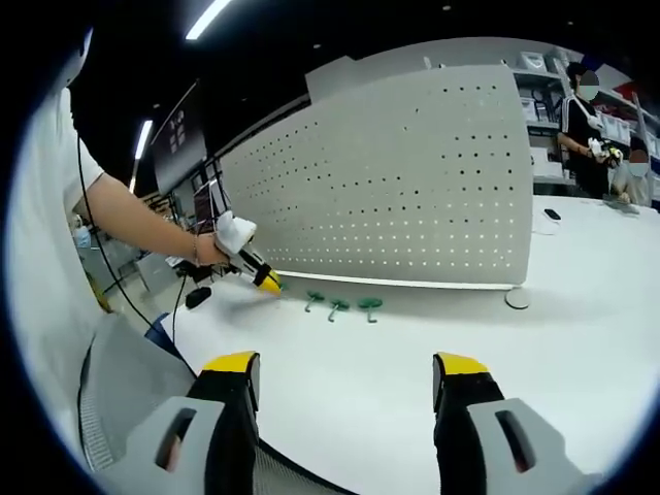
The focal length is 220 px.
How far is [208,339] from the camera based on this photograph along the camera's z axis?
371 millimetres

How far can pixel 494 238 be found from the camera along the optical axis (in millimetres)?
288

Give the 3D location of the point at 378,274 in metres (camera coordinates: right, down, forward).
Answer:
(0.073, 0.043, 0.436)

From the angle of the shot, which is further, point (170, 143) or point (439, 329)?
point (170, 143)

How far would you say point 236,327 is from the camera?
1.319 ft

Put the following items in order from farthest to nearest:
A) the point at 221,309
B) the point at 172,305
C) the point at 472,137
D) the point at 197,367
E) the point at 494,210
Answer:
the point at 172,305
the point at 221,309
the point at 197,367
the point at 494,210
the point at 472,137

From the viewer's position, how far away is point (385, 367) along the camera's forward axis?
252mm

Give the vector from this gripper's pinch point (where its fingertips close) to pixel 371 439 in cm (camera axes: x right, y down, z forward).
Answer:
(1.8, 13.6, 3.4)

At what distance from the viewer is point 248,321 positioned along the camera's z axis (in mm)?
418

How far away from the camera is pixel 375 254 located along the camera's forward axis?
41.8cm

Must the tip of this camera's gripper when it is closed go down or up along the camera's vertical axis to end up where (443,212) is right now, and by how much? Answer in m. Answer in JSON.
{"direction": "up", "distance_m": 0.120}

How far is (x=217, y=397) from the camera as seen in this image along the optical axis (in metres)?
0.061

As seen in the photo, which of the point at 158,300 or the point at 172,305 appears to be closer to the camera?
the point at 172,305

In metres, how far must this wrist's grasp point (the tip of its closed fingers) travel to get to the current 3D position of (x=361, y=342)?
0.194

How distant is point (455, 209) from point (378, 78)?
2773 millimetres

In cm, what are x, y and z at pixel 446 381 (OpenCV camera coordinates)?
(4.2, 5.2, 7.1)

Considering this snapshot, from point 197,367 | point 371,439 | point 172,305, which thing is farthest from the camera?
point 172,305

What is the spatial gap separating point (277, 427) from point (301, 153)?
0.455m

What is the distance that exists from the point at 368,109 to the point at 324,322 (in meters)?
0.369

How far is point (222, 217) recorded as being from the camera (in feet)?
1.215

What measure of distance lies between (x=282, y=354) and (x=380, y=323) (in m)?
0.166

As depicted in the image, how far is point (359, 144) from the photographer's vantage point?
334mm

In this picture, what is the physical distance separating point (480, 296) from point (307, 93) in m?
3.991

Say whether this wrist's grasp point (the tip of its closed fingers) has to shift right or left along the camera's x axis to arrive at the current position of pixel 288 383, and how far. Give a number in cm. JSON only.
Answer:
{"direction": "left", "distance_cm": 8.7}

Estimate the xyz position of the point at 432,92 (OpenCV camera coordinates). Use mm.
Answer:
(132, -238, 236)

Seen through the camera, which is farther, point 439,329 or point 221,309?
point 221,309

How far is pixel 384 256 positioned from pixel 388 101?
0.277 m
